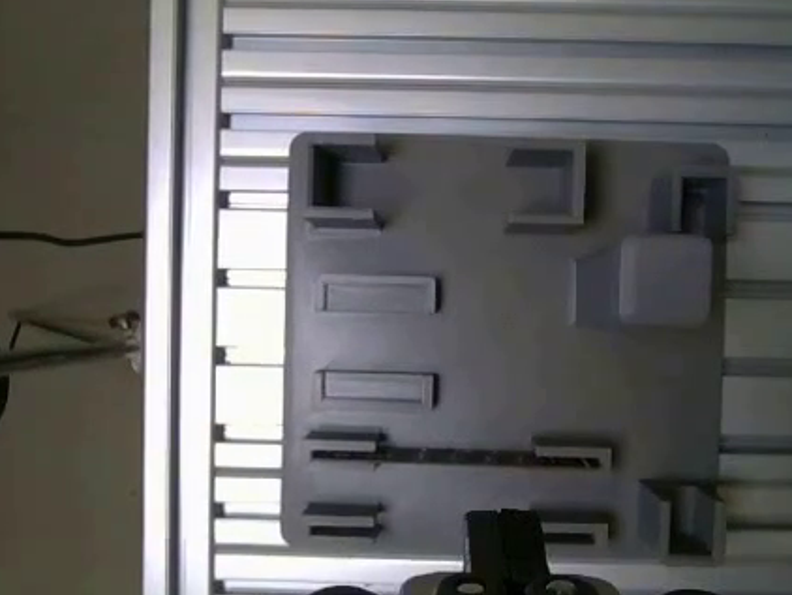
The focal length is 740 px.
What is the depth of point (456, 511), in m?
0.367
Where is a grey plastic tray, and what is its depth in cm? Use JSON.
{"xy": [505, 333], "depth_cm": 36.5}
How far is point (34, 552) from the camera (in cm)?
115.3
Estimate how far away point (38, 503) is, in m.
1.149
